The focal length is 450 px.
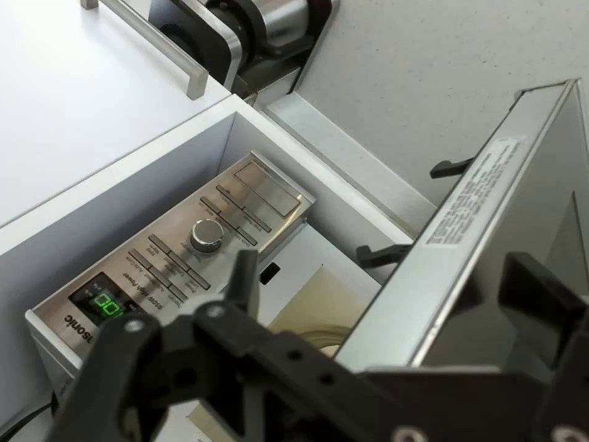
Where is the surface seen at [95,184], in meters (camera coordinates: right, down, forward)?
(-0.170, -0.031, 0.385)

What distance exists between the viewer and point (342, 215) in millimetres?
481

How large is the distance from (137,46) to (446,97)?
61.7 centimetres

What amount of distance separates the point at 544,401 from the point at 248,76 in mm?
853

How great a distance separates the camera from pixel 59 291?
33.5 cm

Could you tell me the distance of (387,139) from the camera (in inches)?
39.90

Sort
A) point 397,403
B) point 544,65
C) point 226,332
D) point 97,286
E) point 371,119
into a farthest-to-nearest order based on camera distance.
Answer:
point 371,119
point 544,65
point 97,286
point 226,332
point 397,403

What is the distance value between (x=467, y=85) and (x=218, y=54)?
18.51 inches

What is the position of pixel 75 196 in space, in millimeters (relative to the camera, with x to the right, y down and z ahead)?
(-182, -20, 374)

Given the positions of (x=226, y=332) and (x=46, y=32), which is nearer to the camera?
(x=226, y=332)

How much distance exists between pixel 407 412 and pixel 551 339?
79mm

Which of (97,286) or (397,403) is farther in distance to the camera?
(97,286)

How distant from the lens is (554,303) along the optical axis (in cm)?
12.8

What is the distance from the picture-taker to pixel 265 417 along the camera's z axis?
0.10 m

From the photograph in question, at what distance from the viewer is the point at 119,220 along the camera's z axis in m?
0.43

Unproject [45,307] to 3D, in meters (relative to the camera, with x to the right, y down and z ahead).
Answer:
(-0.181, 0.062, 0.326)

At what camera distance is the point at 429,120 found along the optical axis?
924mm

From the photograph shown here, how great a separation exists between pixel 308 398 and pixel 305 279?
14.47 inches

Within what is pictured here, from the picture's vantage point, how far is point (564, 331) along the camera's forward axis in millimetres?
125

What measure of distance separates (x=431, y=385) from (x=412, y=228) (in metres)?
0.93

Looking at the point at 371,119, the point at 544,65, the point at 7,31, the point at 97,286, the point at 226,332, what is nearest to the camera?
the point at 226,332

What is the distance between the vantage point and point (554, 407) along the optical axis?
7.6 centimetres

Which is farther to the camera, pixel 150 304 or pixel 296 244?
pixel 296 244
